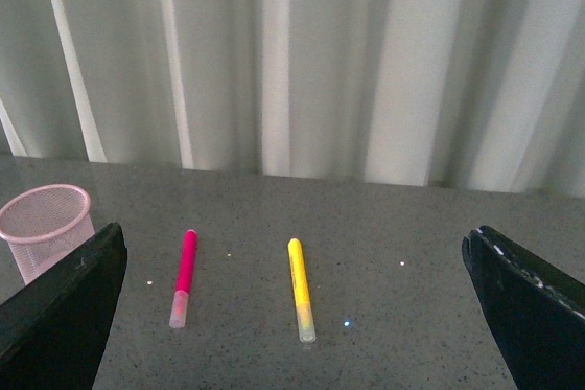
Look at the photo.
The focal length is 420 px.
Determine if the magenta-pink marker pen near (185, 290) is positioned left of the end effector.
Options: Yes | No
Yes
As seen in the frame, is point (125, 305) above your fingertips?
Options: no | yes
no
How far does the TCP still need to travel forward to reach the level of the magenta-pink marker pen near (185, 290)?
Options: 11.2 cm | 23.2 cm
23.2 cm
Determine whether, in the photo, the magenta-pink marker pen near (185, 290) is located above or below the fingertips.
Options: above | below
below
